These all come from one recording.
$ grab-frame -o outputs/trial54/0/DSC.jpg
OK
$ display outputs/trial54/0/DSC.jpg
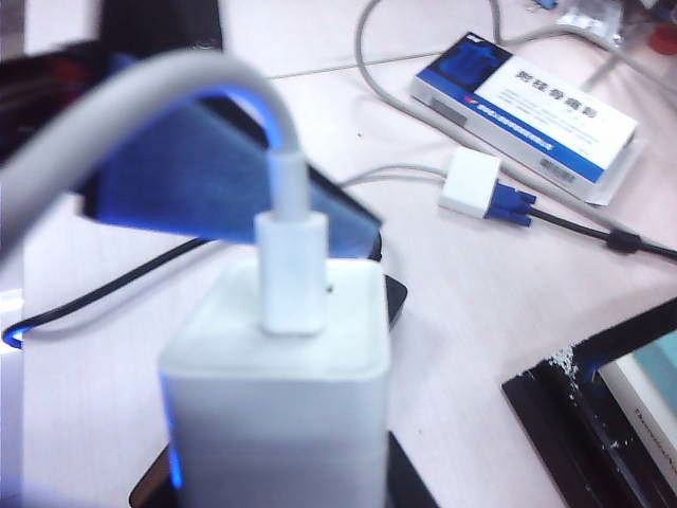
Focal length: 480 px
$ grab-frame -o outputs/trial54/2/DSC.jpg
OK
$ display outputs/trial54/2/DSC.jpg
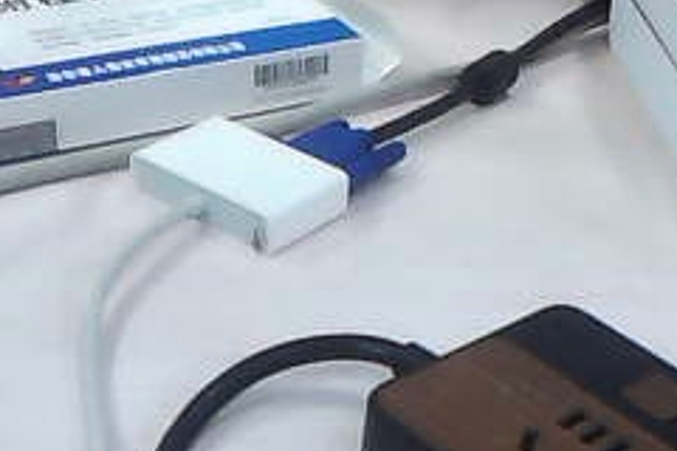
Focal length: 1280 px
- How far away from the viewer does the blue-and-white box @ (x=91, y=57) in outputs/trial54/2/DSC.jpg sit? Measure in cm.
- approx. 45 cm
